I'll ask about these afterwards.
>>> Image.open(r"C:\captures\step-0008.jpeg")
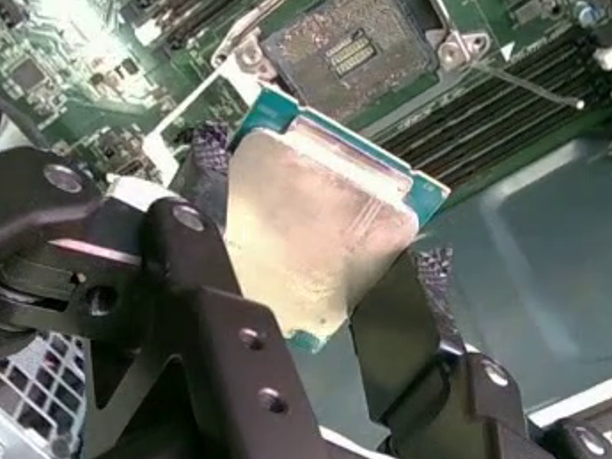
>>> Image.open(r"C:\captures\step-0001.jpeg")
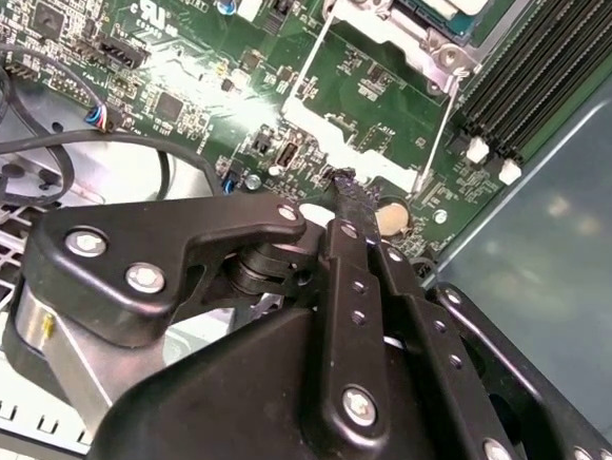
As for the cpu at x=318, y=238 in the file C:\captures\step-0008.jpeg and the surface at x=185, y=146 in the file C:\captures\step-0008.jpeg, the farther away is the surface at x=185, y=146 in the file C:\captures\step-0008.jpeg.
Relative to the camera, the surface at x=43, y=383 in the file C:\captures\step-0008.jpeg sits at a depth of 337 millimeters.
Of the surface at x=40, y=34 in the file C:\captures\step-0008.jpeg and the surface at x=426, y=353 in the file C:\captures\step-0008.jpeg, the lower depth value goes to the surface at x=426, y=353 in the file C:\captures\step-0008.jpeg.
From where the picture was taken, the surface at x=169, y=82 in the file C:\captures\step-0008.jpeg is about 312 millimeters away.
